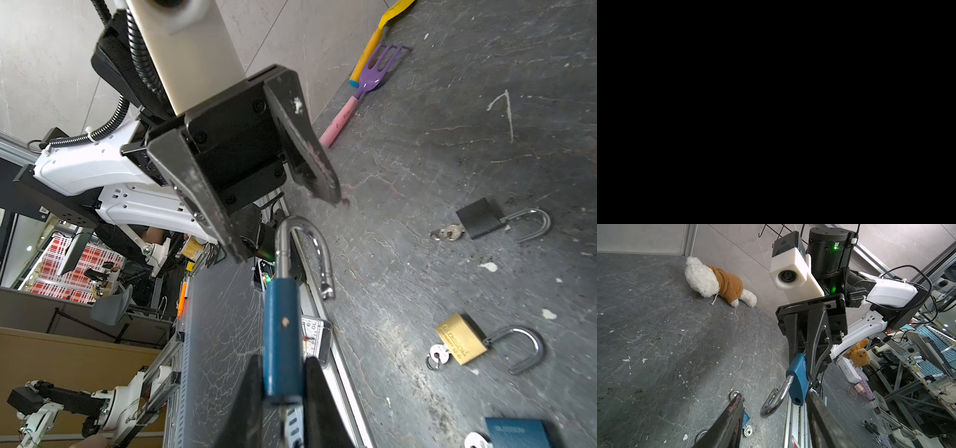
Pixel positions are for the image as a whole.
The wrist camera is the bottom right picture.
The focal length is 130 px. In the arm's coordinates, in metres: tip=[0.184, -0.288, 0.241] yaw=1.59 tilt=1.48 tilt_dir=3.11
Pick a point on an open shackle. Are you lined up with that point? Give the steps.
Open shackle: pixel (782, 391)
Going straight down, the gripper lands at: (775, 402)
Error right in the image ≈ 0.005 m
Error up in the image ≈ 0.008 m
Image right, in the arm's axes = (cos(yaw), sin(yaw)) = (cos(1.59), sin(1.59)) = (-0.019, 1.000)
Image up, in the arm's axes = (-sin(yaw), cos(yaw)) = (-1.000, -0.019)
Move = error right · image right + error up · image up = 0.005 · (-0.019, 1.000) + 0.008 · (-1.000, -0.019) = (-0.008, 0.005) m
New position = tip + move = (0.184, -0.288) + (-0.008, 0.005) = (0.176, -0.283) m
Length of the move = √((-0.008)² + 0.005²) = 0.009 m
Lined up (within 0.02 m)? 0.009 < 0.02, so yes
